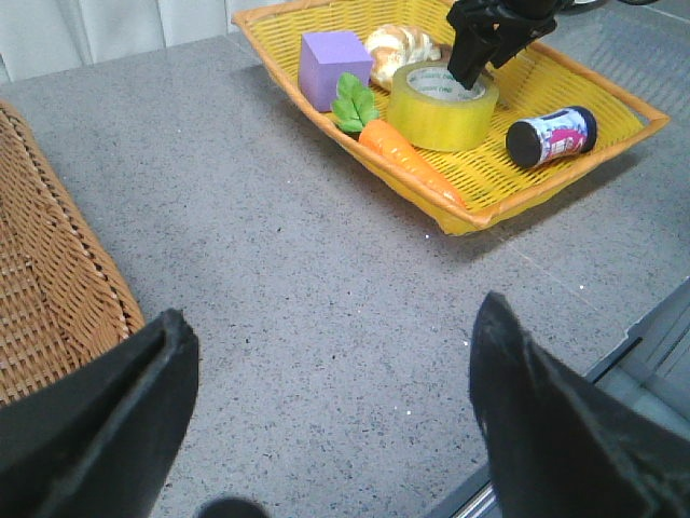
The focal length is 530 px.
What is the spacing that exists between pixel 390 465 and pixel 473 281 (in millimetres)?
167

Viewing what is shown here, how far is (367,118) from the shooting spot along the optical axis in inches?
20.92

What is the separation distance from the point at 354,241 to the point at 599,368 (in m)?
0.210

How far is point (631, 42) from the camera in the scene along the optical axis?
79.4 centimetres

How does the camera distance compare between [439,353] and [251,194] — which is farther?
[251,194]

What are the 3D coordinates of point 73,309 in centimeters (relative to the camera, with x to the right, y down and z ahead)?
(-17.6, 4.8, 34.5)

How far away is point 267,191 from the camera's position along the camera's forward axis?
0.495 metres

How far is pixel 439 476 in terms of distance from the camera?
312mm

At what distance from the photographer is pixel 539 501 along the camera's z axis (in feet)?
0.279

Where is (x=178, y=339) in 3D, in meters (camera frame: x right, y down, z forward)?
(-0.030, 0.019, 0.095)

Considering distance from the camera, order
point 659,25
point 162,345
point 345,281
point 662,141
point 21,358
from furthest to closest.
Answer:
point 659,25 > point 662,141 > point 345,281 > point 21,358 > point 162,345

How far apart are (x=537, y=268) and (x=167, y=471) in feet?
1.294

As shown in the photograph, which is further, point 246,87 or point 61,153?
point 246,87

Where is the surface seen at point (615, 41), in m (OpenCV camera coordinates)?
(0.401, -0.288, 0.795)

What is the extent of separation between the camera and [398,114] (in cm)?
54.5

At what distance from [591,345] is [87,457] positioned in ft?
1.258

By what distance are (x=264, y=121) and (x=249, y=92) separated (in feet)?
0.224

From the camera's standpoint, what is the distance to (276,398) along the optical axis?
0.342m

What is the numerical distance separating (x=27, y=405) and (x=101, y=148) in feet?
1.683

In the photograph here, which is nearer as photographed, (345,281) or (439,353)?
(439,353)

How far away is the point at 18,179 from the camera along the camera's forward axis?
413 mm

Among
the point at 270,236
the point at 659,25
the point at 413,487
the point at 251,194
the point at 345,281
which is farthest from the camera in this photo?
the point at 659,25

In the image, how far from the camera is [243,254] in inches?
17.12
